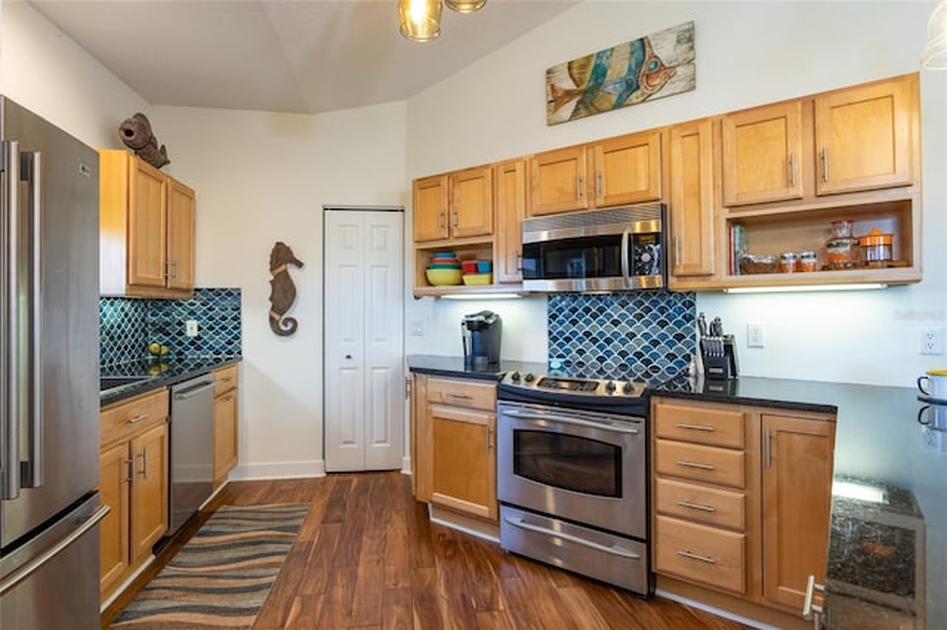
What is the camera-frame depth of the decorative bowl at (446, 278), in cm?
335.9
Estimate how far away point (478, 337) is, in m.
3.14
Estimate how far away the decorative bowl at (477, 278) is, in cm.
318.8
